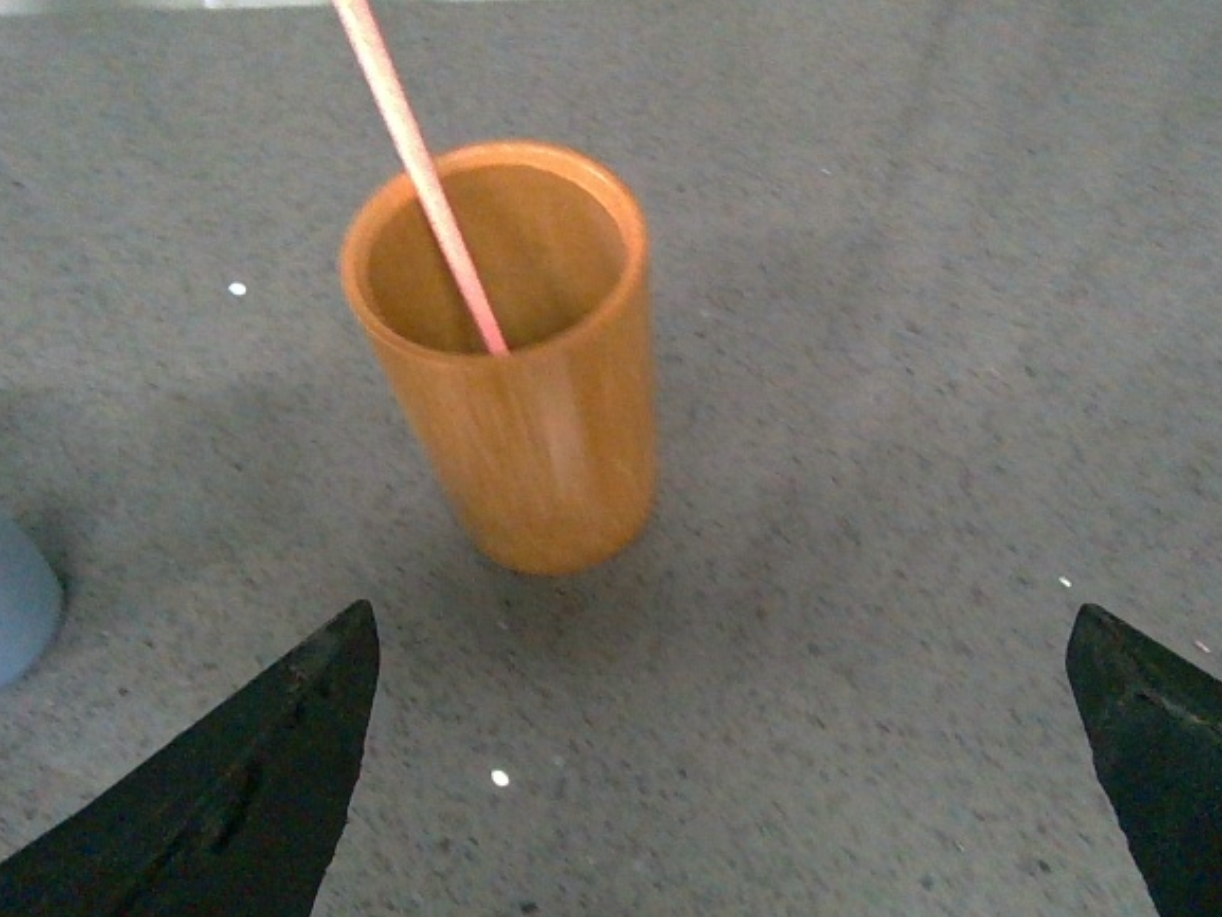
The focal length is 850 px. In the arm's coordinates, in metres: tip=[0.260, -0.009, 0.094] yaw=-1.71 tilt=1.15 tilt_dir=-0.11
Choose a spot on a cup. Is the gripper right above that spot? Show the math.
Cup: at (538, 430)
Where the gripper would land: (690, 873)
Gap right in the image ≈ -0.037 m
Gap up in the image ≈ 0.087 m
Image right, in the arm's axes = (cos(yaw), sin(yaw)) = (cos(-1.71), sin(-1.71)) = (-0.139, -0.990)
Image up, in the arm's axes = (-sin(yaw), cos(yaw)) = (0.990, -0.139)
Move = gap right * image right + gap up * image up = -0.037 * (-0.139, -0.990) + 0.087 * (0.990, -0.139) = (0.091, 0.025) m
Goal = tip + move = (0.260, -0.009) + (0.091, 0.025) = (0.351, 0.016) m
Distance to move = sqrt(0.091^2 + 0.025^2) = 0.094 m
Lined up (within 0.02 m)? 0.094 >= 0.02, so no
